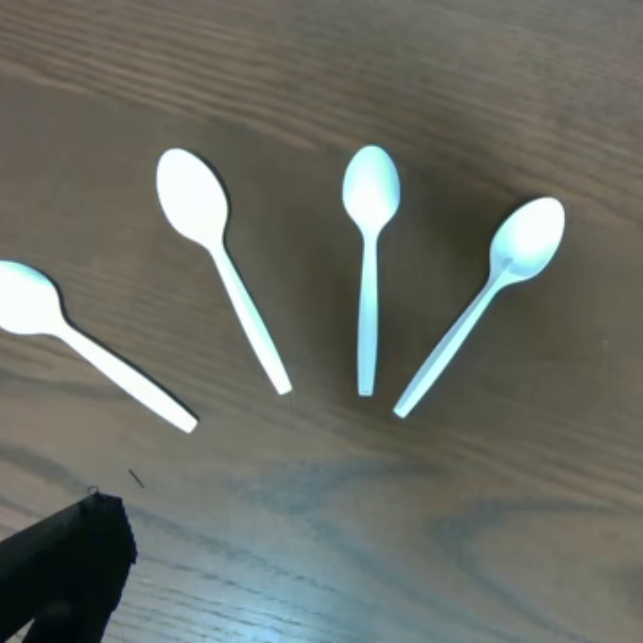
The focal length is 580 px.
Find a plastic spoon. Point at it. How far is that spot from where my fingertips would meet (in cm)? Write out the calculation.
Where the fingertips would meet: pixel (388, 528), depth ~ 9.5 cm
Plastic spoon: pixel (193, 197), depth ~ 35.9 cm
Ahead = object depth - fingertip depth = 35.9 - 9.5 = 26.4 cm
Right of the fingertips ~ -12.3 cm
Down from the fingertips ~ -11.1 cm
Total distance = sqrt(ahead**2 + right**2 + down**2) = sqrt(26.4**2 + (-12.3)**2 + (-11.1)**2) = 31.2 cm
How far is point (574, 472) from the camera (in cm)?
34.2
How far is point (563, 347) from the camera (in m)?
0.36
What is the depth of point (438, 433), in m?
0.34
